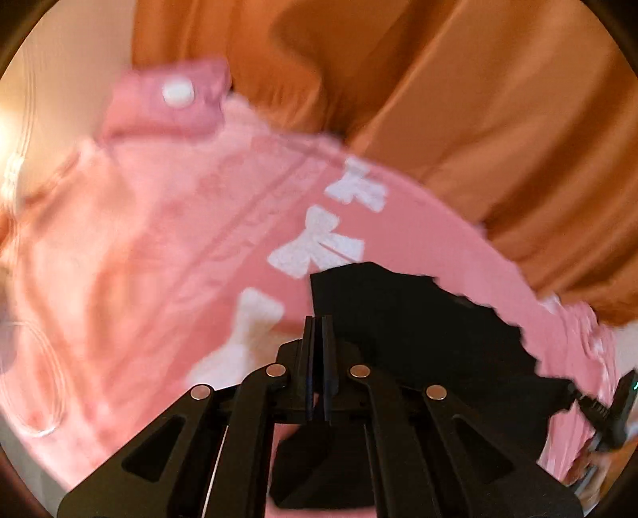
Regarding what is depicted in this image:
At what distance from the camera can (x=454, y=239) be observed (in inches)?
15.07

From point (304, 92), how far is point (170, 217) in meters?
0.248

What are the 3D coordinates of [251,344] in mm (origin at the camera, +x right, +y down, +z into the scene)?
(-62, 77, 211)

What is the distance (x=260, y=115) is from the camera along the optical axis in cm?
32.5

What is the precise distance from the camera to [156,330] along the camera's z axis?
7.34 inches

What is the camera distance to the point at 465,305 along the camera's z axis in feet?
1.026

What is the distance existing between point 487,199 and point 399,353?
1.026 feet

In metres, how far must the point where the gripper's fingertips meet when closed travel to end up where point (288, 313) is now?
0.113

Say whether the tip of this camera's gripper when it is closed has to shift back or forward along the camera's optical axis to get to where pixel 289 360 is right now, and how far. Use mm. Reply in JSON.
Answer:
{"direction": "back", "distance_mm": 42}

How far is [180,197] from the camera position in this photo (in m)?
0.263

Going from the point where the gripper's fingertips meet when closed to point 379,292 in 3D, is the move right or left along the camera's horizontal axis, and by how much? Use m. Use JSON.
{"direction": "right", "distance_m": 0.072}

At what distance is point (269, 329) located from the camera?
0.224 metres

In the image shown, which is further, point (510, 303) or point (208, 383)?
point (510, 303)

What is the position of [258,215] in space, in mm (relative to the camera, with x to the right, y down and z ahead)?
(-71, -56, 286)

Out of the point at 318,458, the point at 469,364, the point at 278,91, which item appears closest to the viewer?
the point at 318,458

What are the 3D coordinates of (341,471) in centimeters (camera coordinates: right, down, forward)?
(2.2, 19.5, 16.5)

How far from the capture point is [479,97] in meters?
0.214

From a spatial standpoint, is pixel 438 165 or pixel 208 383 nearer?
pixel 208 383

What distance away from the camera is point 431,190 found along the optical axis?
15.03 inches

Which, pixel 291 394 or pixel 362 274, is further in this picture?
pixel 362 274

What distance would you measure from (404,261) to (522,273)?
14.74 inches

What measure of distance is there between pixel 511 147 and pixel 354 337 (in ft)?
1.173

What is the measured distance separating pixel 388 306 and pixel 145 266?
0.902 ft

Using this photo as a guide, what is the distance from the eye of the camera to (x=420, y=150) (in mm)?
321

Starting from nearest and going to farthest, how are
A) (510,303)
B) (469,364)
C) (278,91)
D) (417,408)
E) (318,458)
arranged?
(417,408) → (318,458) → (469,364) → (278,91) → (510,303)

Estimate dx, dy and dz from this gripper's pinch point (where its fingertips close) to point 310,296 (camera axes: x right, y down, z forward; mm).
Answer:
(-7, 1, 124)

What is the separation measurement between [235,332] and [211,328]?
2.3 centimetres
